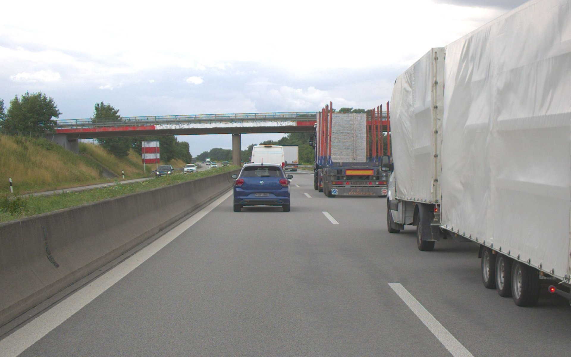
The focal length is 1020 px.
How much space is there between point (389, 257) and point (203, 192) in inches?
730

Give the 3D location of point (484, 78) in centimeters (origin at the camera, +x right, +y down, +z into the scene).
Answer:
(234, -111, 1185)

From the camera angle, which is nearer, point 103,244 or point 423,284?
point 423,284

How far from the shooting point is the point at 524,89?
10136 millimetres

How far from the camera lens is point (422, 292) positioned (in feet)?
39.0

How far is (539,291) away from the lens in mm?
10173

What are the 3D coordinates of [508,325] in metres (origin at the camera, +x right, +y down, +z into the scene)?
(2.11, 1.40, 9.55)

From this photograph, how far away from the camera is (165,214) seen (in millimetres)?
22423

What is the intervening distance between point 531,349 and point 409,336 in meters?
1.10

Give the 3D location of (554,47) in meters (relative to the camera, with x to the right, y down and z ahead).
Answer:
(2.45, -1.14, 9.19)

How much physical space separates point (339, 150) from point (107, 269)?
88.3 ft

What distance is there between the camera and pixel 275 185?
2868 centimetres

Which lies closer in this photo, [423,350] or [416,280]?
[423,350]

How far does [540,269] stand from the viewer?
9385 mm

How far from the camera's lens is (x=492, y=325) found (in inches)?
377

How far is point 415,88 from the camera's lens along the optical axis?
1800 centimetres

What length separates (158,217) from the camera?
21169 millimetres

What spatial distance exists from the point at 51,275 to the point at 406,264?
569 cm

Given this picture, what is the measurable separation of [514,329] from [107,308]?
412 cm

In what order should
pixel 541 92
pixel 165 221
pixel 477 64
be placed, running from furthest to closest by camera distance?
pixel 165 221, pixel 477 64, pixel 541 92

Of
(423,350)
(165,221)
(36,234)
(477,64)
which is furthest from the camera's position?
(165,221)

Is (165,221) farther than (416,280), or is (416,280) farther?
(165,221)

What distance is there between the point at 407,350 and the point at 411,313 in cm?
198
